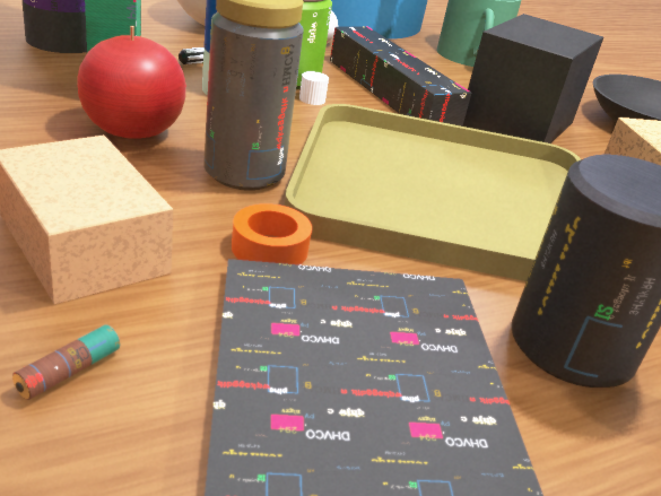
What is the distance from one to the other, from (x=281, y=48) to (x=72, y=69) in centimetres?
29.2

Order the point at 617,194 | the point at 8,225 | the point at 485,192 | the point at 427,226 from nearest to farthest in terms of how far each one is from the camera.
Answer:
the point at 617,194 → the point at 8,225 → the point at 427,226 → the point at 485,192

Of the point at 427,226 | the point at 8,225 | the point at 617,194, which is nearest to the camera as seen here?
the point at 617,194

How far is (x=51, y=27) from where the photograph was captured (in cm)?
66.8

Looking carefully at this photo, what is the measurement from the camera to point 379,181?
1.797 ft

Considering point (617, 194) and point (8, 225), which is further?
point (8, 225)

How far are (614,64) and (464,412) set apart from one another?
756 millimetres

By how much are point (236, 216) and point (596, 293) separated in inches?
8.58

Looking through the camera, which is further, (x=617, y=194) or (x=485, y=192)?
(x=485, y=192)

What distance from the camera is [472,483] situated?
1.002ft

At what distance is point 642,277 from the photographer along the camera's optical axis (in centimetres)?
33.9

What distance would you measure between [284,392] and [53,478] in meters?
0.107

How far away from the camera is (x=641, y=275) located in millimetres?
339

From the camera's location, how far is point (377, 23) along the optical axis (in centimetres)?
86.9

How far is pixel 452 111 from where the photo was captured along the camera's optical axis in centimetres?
64.9

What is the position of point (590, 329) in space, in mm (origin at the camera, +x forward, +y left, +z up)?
(361, -134, -42)

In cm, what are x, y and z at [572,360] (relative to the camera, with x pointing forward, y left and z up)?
(37.4, -12.9, -6.1)

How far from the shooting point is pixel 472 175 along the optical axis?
1.909ft

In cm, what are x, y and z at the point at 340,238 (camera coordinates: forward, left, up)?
(46.8, -0.7, 0.6)

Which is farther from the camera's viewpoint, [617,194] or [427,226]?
[427,226]

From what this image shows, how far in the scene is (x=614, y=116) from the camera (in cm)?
72.2

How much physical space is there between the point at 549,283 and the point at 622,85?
0.511m

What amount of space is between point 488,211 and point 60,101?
14.47 inches
